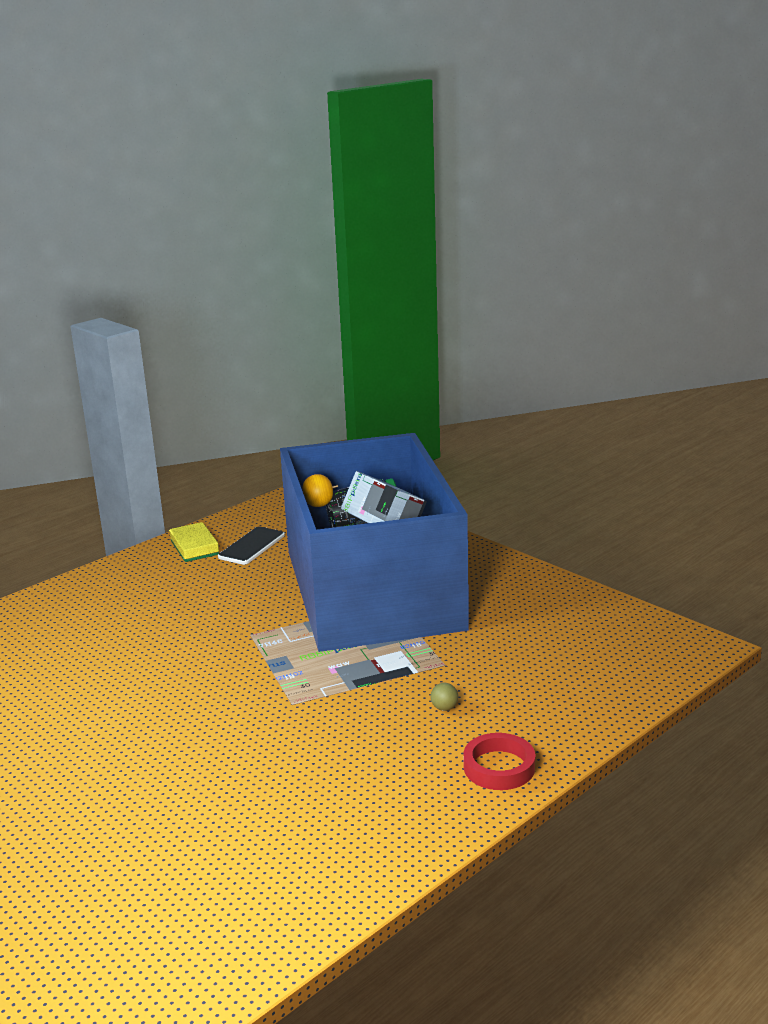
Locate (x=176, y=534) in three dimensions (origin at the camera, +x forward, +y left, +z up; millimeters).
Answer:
(2368, 412, -45)

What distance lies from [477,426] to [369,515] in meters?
2.941

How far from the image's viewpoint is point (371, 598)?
1976mm

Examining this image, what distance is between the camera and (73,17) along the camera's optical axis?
397.4cm

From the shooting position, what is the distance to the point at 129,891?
150.1 centimetres

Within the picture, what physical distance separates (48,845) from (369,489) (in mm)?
807

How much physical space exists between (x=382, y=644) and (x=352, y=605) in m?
0.092

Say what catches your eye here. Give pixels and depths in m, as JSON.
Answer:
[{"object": "phone", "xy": [251, 545], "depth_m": 2.352}]

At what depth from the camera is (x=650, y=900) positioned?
2.467 meters

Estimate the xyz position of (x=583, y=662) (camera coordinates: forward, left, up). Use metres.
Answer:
(1.937, -0.324, -0.244)

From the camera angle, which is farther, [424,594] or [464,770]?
[424,594]

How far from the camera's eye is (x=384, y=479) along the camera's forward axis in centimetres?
229.9

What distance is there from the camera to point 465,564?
6.515ft

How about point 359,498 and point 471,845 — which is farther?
point 359,498

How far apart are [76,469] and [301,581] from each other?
2680 mm

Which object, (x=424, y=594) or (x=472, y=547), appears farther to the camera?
(x=472, y=547)

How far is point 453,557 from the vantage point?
6.481ft

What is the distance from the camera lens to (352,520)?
219.5 cm
